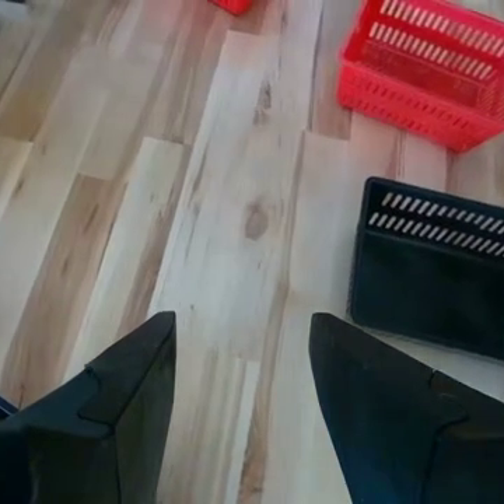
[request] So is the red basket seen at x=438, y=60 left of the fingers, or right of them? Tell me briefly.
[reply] Hmm, right.
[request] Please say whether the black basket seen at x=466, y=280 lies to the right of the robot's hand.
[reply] yes
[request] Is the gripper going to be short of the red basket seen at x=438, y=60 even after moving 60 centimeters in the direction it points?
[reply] no
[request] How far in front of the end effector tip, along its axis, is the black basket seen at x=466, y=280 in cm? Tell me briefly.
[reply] Still 24.0 centimeters.
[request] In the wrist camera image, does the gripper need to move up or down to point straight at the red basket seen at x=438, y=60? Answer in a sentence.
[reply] Shift up, then it points at the red basket seen at x=438, y=60.
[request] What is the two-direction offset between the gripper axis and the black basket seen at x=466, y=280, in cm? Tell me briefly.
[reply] Go 19.6 centimeters right and 8.7 centimeters down.
